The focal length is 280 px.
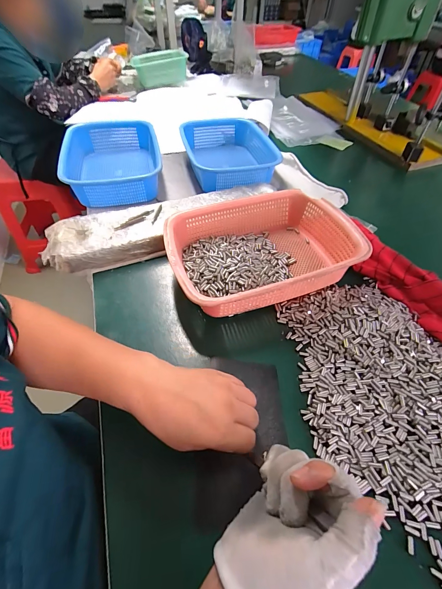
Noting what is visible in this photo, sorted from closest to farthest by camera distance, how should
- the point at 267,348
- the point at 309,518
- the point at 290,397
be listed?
the point at 309,518 → the point at 290,397 → the point at 267,348

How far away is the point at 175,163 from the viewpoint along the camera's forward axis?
743 millimetres

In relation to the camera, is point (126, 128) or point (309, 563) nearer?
point (309, 563)

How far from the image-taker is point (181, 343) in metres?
0.396

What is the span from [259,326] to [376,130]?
32.98 inches

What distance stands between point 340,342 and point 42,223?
1.702 meters

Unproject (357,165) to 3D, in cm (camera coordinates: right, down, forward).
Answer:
(39.2, -37.0, 79.6)

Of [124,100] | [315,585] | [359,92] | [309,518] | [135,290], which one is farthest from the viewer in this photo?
[124,100]

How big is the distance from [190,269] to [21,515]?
34.5 centimetres

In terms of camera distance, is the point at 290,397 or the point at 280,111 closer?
the point at 290,397

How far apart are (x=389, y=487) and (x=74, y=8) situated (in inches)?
118.81

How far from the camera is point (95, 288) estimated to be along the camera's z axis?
0.458 metres

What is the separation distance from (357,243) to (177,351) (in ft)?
1.029

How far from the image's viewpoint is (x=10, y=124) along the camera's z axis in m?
0.985

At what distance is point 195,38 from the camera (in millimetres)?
1188

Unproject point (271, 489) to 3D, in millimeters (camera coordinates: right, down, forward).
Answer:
(40, 155, 221)

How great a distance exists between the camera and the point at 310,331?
0.405 m

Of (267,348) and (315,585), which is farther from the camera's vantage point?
(267,348)

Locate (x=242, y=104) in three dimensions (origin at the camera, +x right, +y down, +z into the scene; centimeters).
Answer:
(7.8, -68.7, 100.4)

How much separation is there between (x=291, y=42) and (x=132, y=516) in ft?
7.312

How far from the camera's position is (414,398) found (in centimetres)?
34.0

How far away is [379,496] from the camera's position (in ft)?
0.929

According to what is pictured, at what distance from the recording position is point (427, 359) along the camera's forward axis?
1.194 ft
